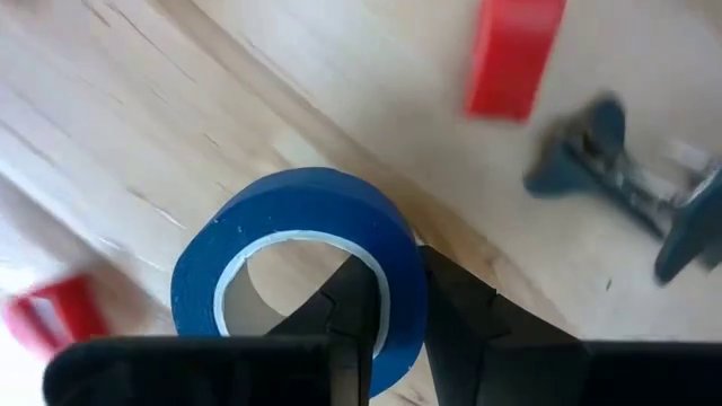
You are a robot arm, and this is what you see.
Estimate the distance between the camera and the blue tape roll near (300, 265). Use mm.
134

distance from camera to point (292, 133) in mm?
124

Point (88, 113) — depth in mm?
130

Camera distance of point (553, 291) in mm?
126

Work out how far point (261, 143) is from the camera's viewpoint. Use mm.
126

